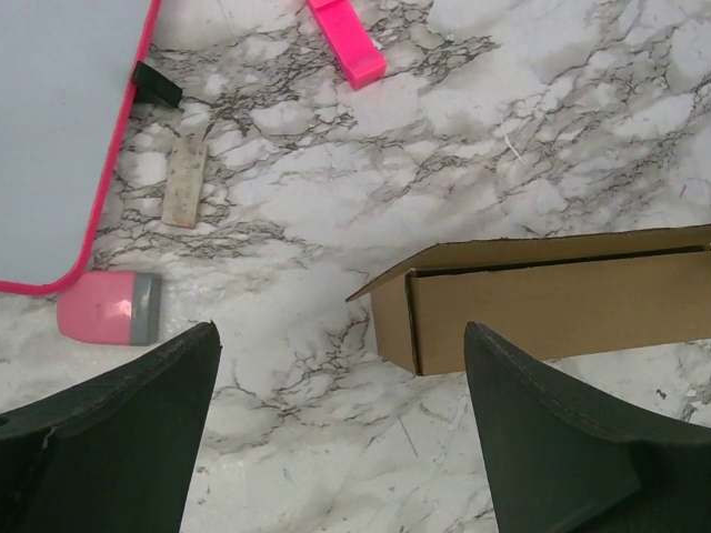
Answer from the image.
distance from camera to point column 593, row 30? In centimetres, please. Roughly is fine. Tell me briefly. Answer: About 36 cm from the camera.
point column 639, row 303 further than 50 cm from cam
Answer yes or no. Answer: No.
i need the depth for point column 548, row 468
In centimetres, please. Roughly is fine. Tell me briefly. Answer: I'd estimate 8 cm.
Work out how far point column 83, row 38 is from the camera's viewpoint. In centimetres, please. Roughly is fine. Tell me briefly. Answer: About 26 cm.
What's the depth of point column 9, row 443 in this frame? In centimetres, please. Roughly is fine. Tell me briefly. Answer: Around 6 cm.
